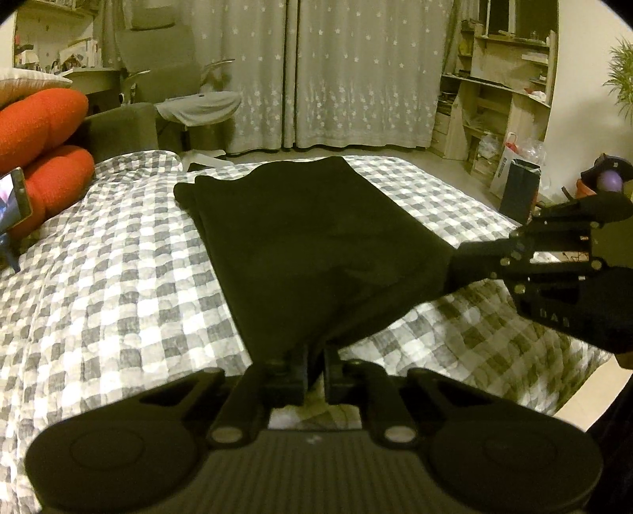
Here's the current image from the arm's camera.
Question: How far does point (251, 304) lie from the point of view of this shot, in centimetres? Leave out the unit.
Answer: 20.2

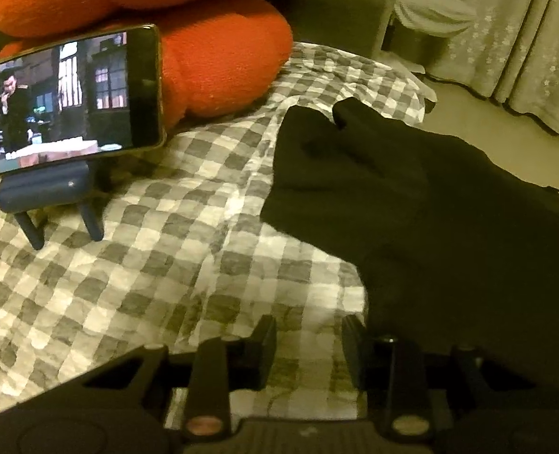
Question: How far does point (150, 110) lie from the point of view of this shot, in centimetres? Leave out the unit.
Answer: 19.4

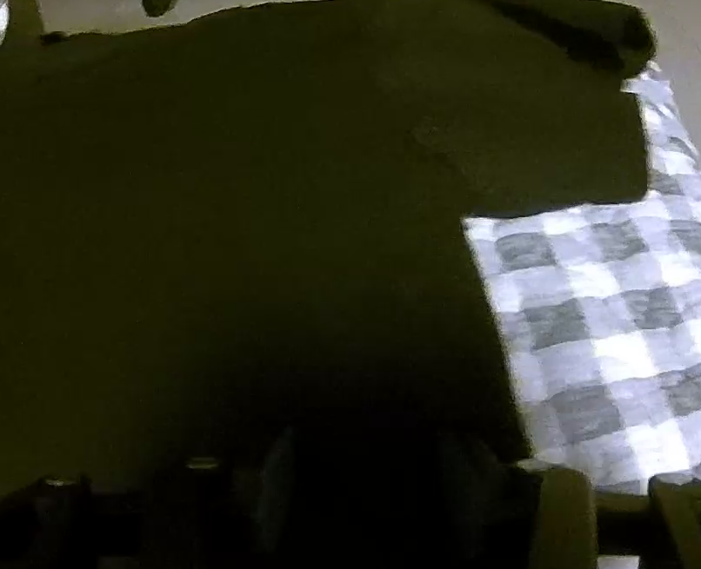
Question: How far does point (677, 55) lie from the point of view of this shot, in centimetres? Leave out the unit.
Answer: 108.2

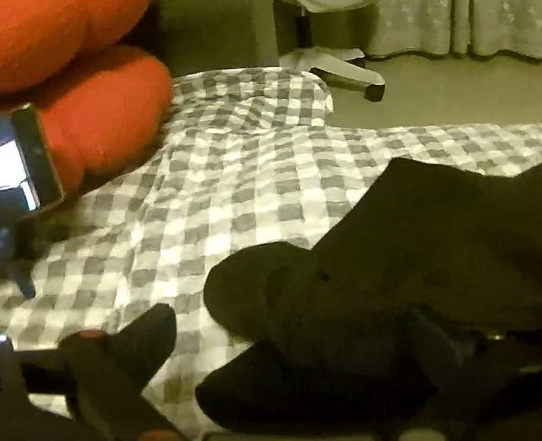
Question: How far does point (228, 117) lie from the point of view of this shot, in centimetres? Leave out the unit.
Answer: 52.4

